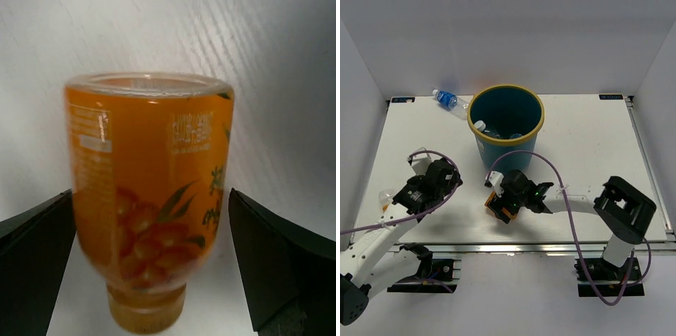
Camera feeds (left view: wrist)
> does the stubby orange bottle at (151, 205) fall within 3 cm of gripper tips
No.
